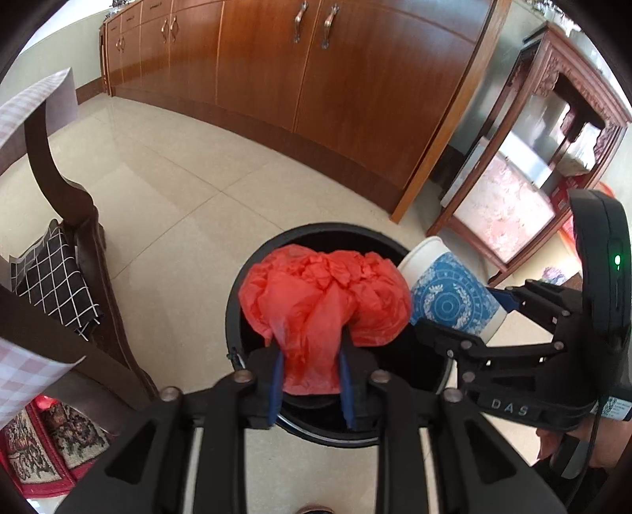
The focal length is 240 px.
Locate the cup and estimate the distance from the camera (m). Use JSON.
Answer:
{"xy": [450, 292], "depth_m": 0.145}

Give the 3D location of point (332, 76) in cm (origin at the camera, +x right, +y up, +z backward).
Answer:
(6.2, 49.6, -47.5)

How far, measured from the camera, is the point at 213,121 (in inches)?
32.13

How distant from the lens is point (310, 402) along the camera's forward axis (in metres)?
0.376

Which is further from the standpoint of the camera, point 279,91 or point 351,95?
point 279,91

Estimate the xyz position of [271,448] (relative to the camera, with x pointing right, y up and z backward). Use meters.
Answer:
(-0.063, -0.306, -0.327)

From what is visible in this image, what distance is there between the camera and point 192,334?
1.340 feet

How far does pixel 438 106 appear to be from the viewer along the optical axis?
39.5 centimetres

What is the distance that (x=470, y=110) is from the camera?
1.996 feet

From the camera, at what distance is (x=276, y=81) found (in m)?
0.558

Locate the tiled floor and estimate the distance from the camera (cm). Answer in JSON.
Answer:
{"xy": [177, 189], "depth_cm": 60.0}

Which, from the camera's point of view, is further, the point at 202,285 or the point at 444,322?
the point at 202,285

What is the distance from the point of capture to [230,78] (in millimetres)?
614

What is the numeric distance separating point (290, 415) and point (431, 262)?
15.8 centimetres

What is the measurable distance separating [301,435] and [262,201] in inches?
22.74

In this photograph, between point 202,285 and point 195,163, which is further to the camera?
point 195,163

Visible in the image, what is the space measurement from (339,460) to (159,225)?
65.9 centimetres

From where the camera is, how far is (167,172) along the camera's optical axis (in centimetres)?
63.6

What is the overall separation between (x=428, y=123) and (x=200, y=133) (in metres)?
0.821
